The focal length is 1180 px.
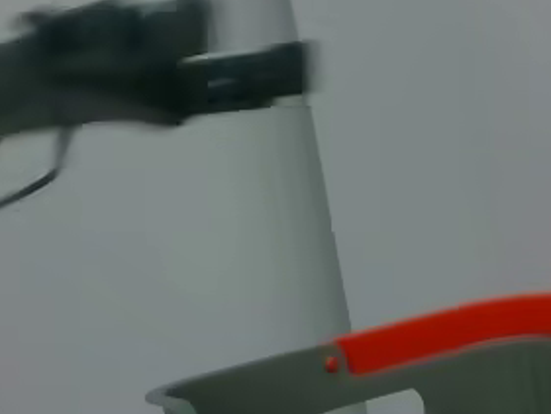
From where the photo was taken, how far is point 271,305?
101.0 centimetres

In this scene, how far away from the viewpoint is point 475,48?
0.771 metres

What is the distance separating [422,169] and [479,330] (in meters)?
0.174

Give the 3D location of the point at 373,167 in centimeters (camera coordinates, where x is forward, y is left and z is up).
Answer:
(91.3, -7.5, 3.0)

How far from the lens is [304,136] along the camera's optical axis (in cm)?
103.5

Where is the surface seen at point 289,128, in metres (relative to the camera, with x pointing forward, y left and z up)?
(1.028, -0.012, 0.068)

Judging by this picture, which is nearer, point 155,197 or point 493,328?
point 493,328

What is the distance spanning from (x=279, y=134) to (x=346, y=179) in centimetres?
9.4

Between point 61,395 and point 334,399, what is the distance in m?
0.323

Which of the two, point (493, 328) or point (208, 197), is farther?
point (208, 197)

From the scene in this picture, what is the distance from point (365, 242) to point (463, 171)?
15.9 cm

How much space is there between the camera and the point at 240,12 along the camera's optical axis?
1.009 meters

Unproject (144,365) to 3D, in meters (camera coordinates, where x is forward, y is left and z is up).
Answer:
(0.952, 0.106, -0.128)

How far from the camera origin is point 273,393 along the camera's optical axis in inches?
25.42

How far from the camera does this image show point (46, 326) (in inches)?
35.96

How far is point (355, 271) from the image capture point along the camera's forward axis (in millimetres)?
966

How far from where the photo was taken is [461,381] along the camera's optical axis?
69.3 cm

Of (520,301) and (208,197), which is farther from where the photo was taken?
(208,197)

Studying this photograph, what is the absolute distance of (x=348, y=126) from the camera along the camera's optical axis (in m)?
0.939

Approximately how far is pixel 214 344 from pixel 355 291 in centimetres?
12.5

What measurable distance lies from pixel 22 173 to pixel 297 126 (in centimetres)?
25.1
